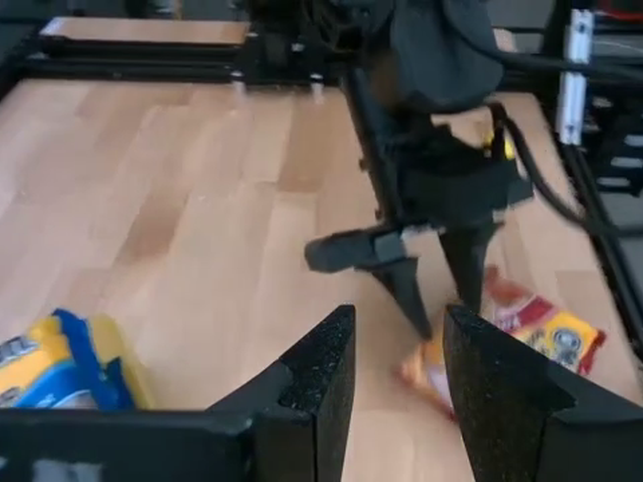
Prompt: From fingertips to the red-brown Maruchan packet at x=524, y=315, what's the distance?
Response: about 27.4 centimetres

